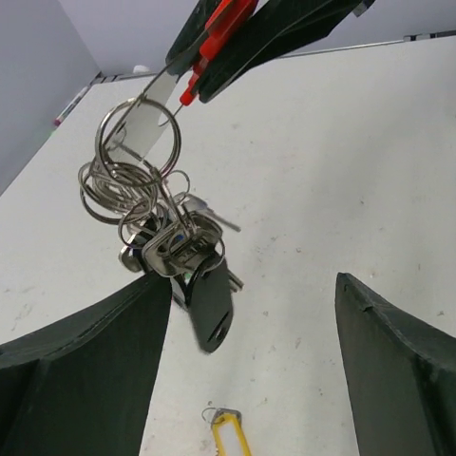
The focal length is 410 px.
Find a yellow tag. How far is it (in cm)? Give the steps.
Pixel: (230, 434)
Opposite edges: (212, 436), (242, 430)
Size in the image = sqrt((242 - 212)^2 + (436 - 430)^2) = 31 px
True size: about 2.5 cm
Depth = focal length * true size / size in the image = 410 * 2.5 / 31 = 33.1 cm
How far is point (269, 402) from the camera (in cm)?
34.1
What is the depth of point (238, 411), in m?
0.342
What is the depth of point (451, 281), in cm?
36.4
